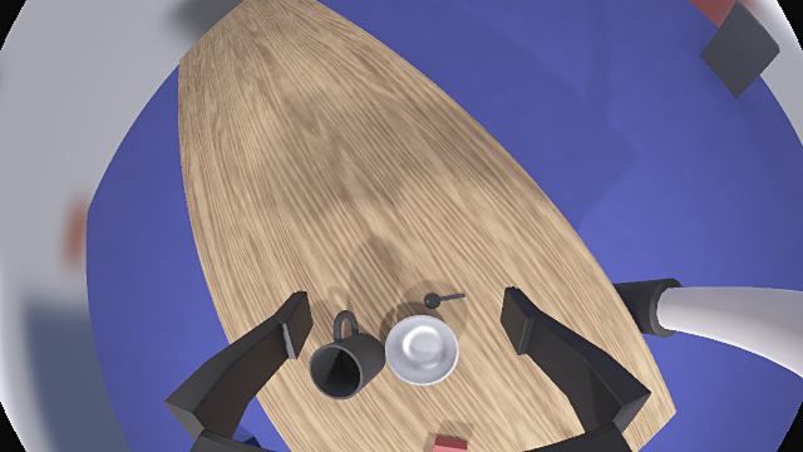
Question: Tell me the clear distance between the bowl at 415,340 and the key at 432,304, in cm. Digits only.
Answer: 1.8

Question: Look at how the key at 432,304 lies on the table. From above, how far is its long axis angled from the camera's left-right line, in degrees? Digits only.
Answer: 17

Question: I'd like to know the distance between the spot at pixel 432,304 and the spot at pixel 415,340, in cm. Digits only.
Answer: 5.5

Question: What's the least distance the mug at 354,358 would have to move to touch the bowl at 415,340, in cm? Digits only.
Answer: 0.9

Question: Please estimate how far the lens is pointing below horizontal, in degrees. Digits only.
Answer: 72

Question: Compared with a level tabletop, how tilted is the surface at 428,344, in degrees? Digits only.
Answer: 0

